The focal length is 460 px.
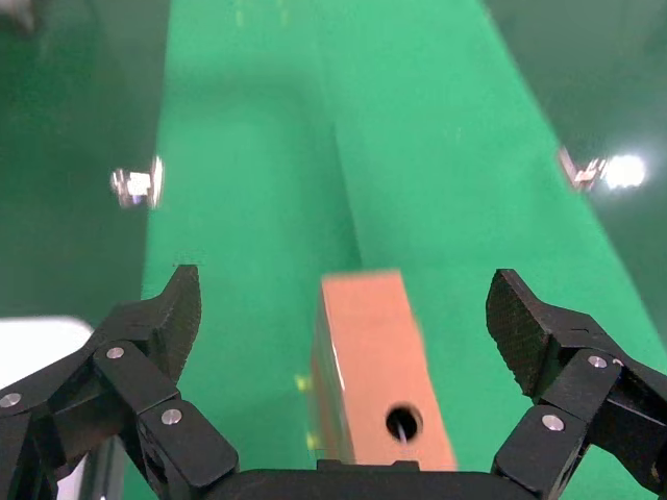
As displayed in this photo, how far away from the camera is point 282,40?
80.0 centimetres

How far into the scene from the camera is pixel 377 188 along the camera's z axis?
63.8cm

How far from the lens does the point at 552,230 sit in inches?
24.15

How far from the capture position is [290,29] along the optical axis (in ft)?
2.680

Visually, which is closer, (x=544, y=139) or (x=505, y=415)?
(x=505, y=415)

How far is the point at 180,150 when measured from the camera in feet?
2.178

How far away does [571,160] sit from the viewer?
0.686 meters

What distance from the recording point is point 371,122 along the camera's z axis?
2.307 feet

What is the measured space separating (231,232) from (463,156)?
0.353 metres

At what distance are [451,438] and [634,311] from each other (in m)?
0.282

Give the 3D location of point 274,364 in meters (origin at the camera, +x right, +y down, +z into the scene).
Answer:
(-0.067, 0.128, 0.509)

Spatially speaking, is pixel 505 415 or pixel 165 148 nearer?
pixel 505 415

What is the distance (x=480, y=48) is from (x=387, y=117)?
24.8 cm

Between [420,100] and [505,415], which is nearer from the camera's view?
[505,415]

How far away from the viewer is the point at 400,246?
0.591 m

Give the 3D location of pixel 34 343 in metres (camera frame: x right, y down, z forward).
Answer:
(-0.367, 0.115, 0.541)

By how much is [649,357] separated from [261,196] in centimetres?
51.1

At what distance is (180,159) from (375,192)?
286 mm

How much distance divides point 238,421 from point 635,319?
0.479m

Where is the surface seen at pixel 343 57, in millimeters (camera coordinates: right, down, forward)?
(16, -329, 781)

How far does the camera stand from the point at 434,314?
54.4cm
